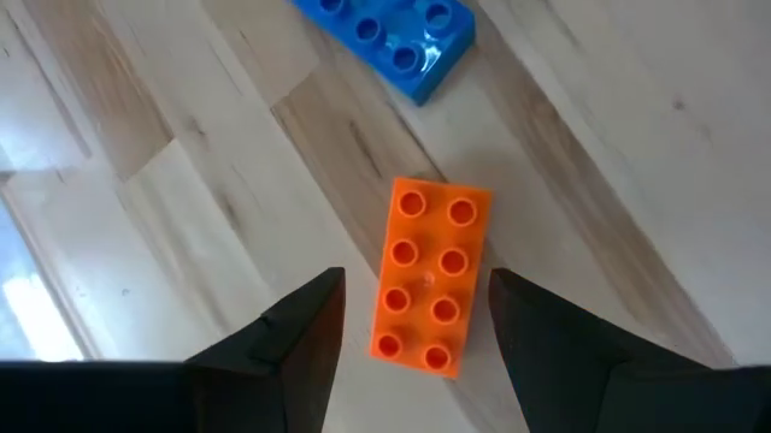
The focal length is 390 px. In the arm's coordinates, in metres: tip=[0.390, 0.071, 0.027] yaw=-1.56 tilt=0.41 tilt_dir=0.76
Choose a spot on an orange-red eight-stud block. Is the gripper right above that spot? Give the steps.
Orange-red eight-stud block: pixel (430, 279)
Where the gripper would land: (434, 277)
Gap right in the image ≈ -0.001 m
Gap up in the image ≈ 0.000 m
Image right, in the arm's axes = (cos(yaw), sin(yaw)) = (cos(-1.56), sin(-1.56)) = (0.011, -1.000)
Image up, in the arm's axes = (-sin(yaw), cos(yaw)) = (1.000, 0.011)
Move = gap right * image right + gap up * image up = -0.001 * (0.011, -1.000) + 0.000 * (1.000, 0.011) = (0.000, 0.001) m
Goal = tip + move = (0.390, 0.071) + (0.000, 0.001) = (0.390, 0.072) m
Length of the move = sqrt(0.000^2 + 0.001^2) = 0.001 m
Lined up (within 0.02 m)? 0.001 < 0.02, so yes
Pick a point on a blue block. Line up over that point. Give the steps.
Blue block: pixel (388, 28)
Where the gripper would land: (434, 277)
Gap right in the image ≈ -0.014 m
Gap up in the image ≈ 0.080 m
Image right, in the arm's axes = (cos(yaw), sin(yaw)) = (cos(-1.56), sin(-1.56)) = (0.011, -1.000)
Image up, in the arm's axes = (-sin(yaw), cos(yaw)) = (1.000, 0.011)
Move = gap right * image right + gap up * image up = -0.014 * (0.011, -1.000) + 0.080 * (1.000, 0.011) = (0.080, 0.015) m
Goal = tip + move = (0.390, 0.071) + (0.080, 0.015) = (0.470, 0.086) m
Length of the move = sqrt(0.080^2 + 0.015^2) = 0.081 m
Already lined up (within 0.02 m)? 0.081 >= 0.02, so no
